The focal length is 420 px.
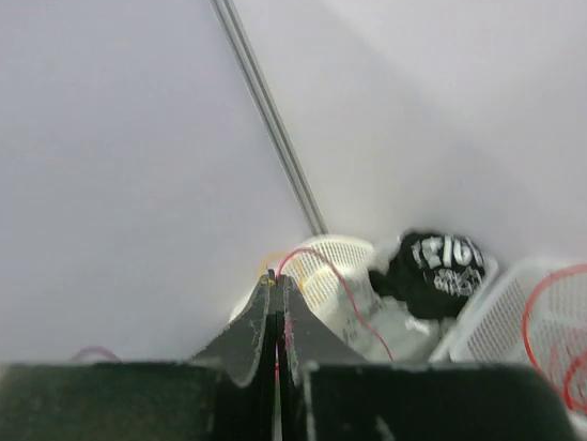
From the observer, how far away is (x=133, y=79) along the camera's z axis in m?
0.760

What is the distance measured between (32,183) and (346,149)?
1.920 feet

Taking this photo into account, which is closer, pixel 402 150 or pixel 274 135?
pixel 402 150

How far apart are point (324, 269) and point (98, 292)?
21.92 inches

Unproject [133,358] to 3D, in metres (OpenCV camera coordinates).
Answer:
(-0.321, 0.275, 0.822)

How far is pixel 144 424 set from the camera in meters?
0.031

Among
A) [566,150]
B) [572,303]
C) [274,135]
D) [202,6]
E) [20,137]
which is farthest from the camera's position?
[274,135]

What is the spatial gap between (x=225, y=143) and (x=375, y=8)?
0.409m

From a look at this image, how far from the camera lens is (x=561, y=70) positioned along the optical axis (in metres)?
0.540

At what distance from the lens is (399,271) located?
81.7 cm

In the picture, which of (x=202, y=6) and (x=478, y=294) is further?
(x=202, y=6)

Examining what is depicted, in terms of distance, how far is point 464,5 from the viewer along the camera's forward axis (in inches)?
22.48

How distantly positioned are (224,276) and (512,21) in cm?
71.1

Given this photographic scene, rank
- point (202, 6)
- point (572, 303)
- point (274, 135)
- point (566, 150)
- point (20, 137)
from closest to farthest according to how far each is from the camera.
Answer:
point (566, 150) → point (20, 137) → point (572, 303) → point (202, 6) → point (274, 135)

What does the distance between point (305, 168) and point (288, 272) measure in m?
0.264

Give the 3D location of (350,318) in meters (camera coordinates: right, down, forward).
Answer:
(0.111, 0.192, 0.821)

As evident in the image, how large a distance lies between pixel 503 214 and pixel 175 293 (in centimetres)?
64.7

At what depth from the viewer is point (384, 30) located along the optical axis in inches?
26.29

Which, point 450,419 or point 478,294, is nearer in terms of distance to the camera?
point 450,419

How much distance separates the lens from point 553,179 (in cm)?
63.1

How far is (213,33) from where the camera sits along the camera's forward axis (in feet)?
2.813

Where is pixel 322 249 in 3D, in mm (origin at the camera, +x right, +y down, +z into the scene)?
(75, 77, 1092)

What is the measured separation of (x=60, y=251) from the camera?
70.9cm
